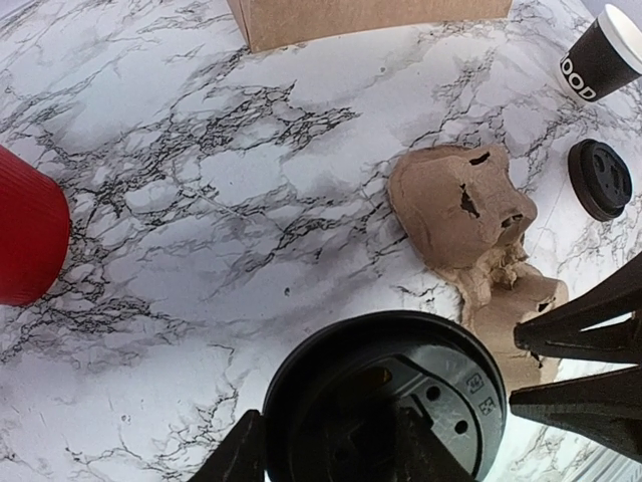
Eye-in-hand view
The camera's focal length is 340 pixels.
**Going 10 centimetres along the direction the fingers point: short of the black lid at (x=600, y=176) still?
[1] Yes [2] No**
[1]

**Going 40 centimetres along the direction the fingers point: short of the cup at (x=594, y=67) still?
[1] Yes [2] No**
[2]

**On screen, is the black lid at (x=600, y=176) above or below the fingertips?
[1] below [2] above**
[2]

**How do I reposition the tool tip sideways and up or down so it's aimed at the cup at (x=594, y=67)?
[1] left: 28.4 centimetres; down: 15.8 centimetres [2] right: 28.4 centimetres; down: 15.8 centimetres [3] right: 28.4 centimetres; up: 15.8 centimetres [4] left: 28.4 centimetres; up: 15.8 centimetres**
[3]

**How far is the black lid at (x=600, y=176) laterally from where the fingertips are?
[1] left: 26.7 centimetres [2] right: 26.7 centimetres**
[2]

